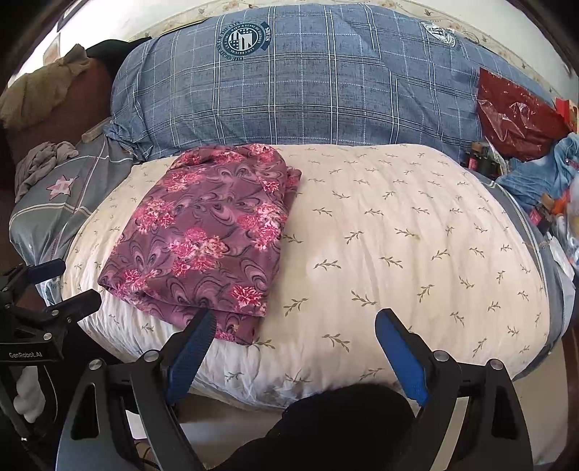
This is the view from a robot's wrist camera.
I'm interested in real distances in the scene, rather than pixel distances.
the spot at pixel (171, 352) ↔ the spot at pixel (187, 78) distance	0.678 m.
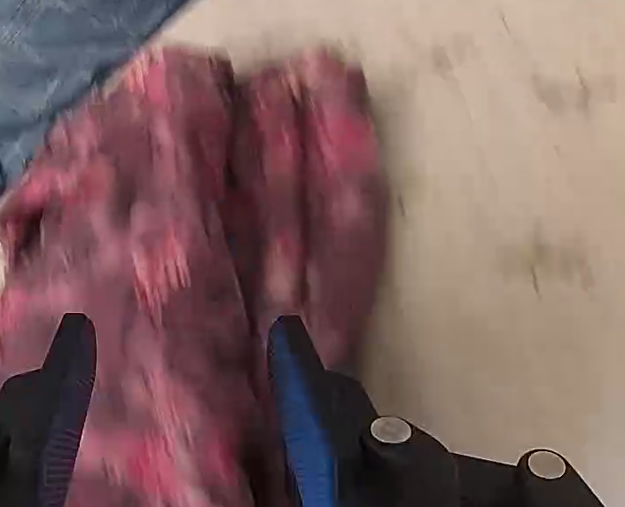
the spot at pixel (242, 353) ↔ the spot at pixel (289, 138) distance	0.065 m.
